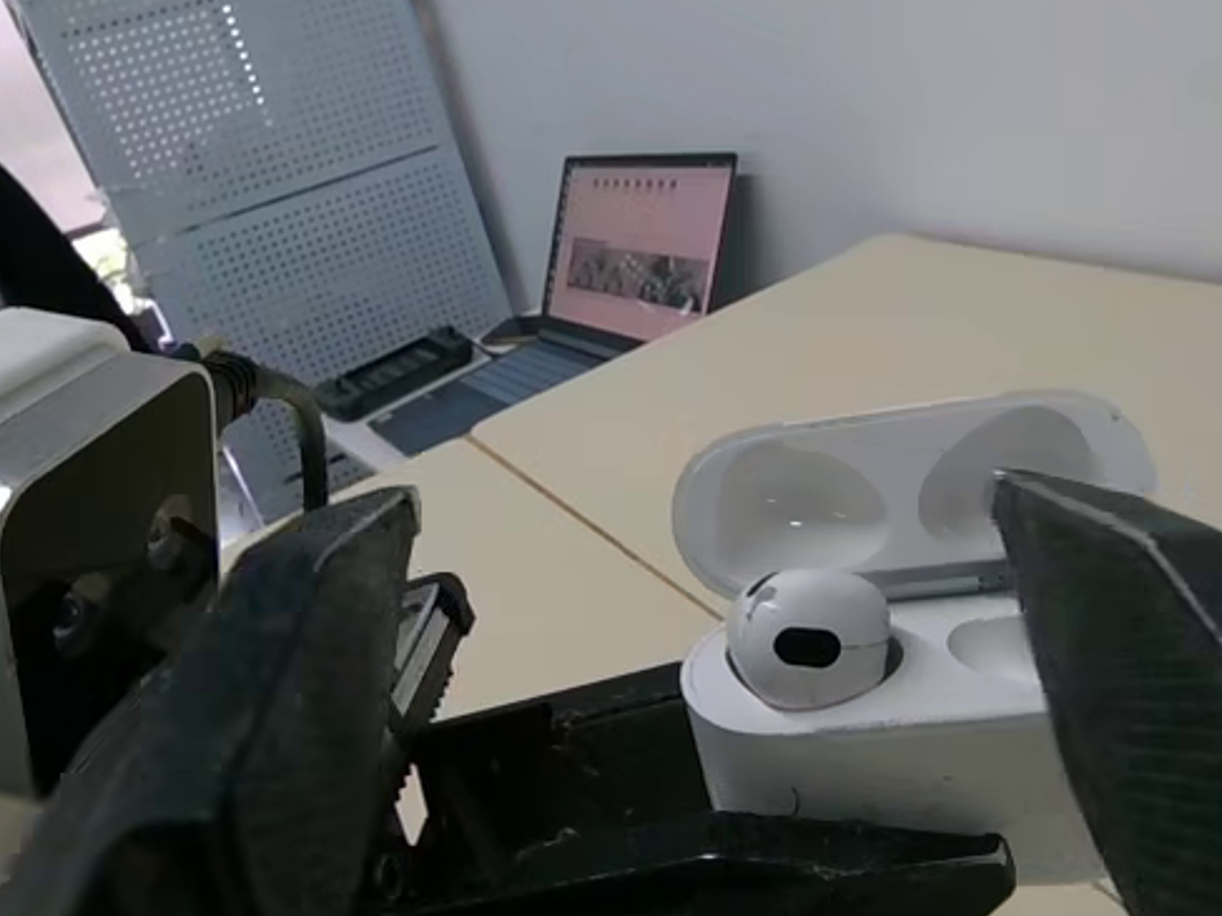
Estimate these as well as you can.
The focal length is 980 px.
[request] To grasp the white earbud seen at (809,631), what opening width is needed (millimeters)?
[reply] 17
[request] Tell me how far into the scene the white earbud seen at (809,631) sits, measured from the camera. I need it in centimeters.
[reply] 10
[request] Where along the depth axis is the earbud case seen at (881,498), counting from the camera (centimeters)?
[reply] 12
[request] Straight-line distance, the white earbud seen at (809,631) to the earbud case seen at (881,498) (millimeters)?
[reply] 22
